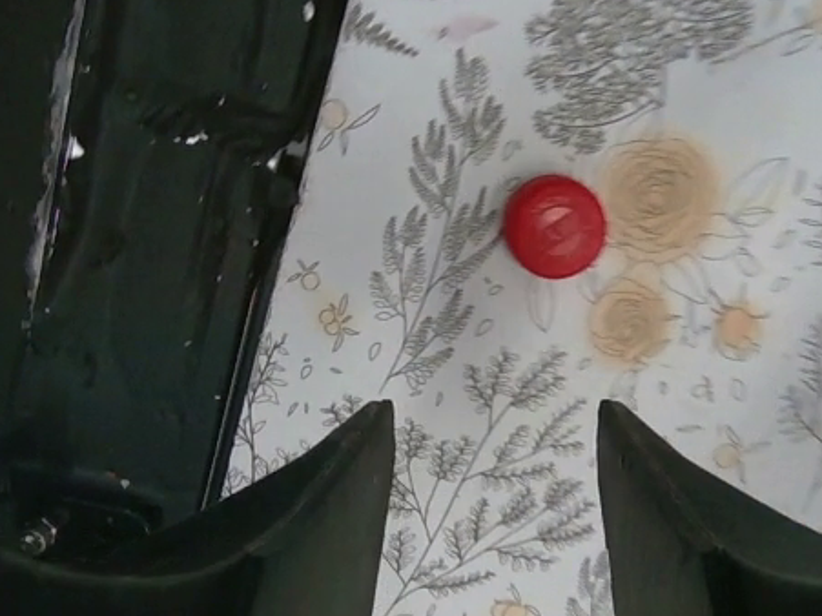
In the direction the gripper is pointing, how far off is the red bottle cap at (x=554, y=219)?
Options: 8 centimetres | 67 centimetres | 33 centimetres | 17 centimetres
8 centimetres
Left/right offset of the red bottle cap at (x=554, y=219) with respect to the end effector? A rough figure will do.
Right by 2 centimetres.
